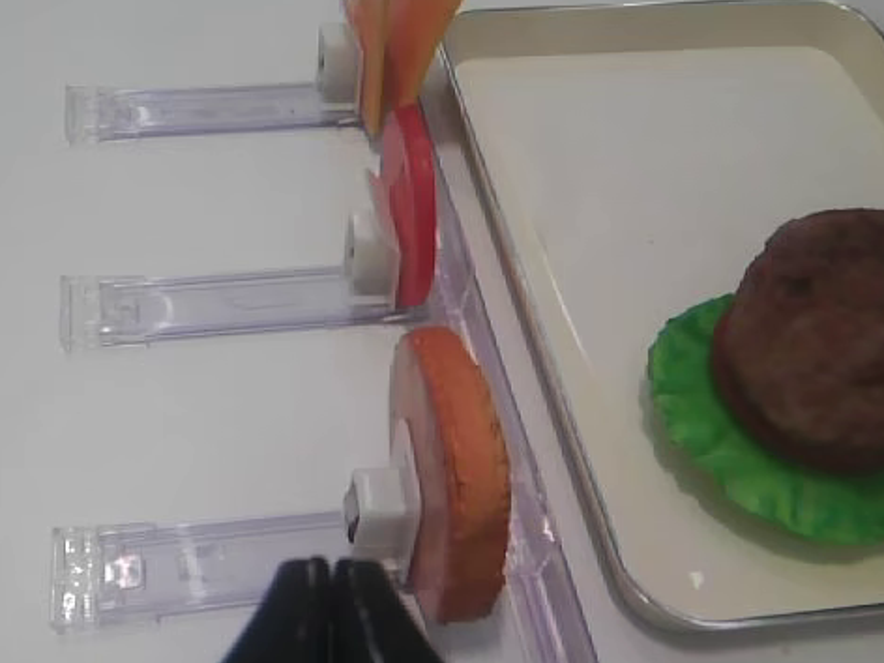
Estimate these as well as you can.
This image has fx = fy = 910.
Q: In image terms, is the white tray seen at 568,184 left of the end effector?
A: no
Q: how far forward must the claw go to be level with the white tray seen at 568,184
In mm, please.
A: 336 millimeters.
